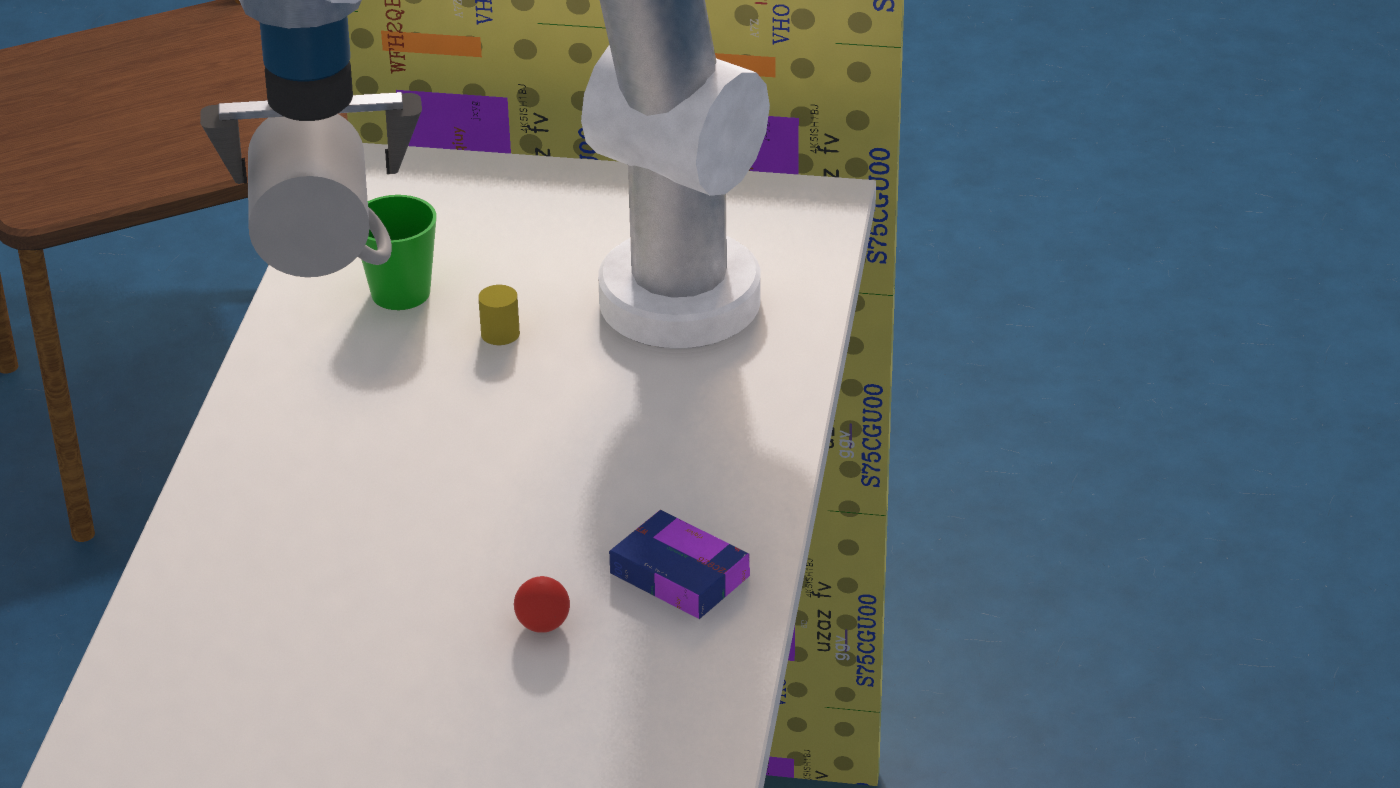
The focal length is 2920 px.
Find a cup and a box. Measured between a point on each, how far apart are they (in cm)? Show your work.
Cup: pixel (408, 252), depth ≈ 243.1 cm
Box: pixel (679, 564), depth ≈ 217.1 cm
Difference in the image plane ≈ 33.4 cm
Depth difference = 243.1 - 217.1 = 26.0 cm
Total distance = √(difference in the image plane² + depth difference²) = √(33.4² + 26.0²) = 42.3 cm
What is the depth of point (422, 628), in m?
2.15
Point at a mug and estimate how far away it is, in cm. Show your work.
Position in the image: (311, 197)
Edges: (296, 120), (327, 274)
Size in pixels = √((327 - 296)² + (274 - 120)²) = 157 px
Real size ≈ 10.7 cm
Distance from the camera = focal length × real size / size in pixels = 2920 × 10.7 / 157 = 199.0 cm
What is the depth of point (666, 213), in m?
2.37
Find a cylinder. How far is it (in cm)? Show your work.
Position in the image: (499, 314)
Edges: (497, 285), (501, 344)
Size in pixels = √((501 - 497)² + (344 - 285)²) = 59 px
Real size ≈ 4.9 cm
Distance from the camera = focal length × real size / size in pixels = 2920 × 4.9 / 59 = 242.5 cm
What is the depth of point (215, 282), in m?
4.01
